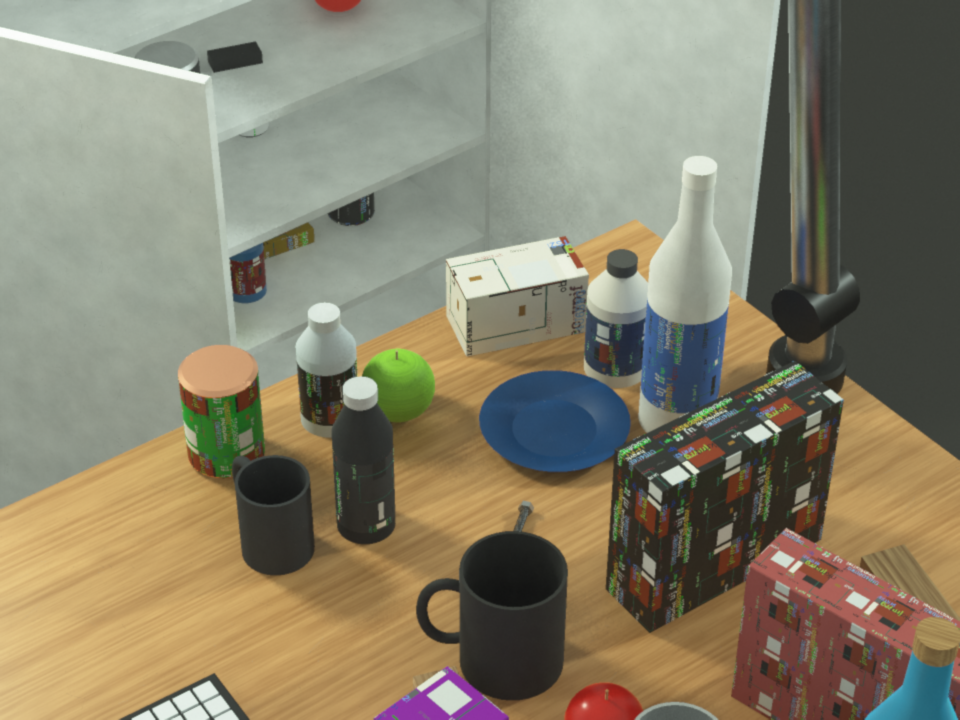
the can length - 0.13 meters.
camera depth of the plate - 1.96 meters.
depth at the bottle at <324, 368> - 1.89 meters.
the bottle at <324, 368> width (real) - 0.06 meters.
width (the plate) - 0.15 meters.
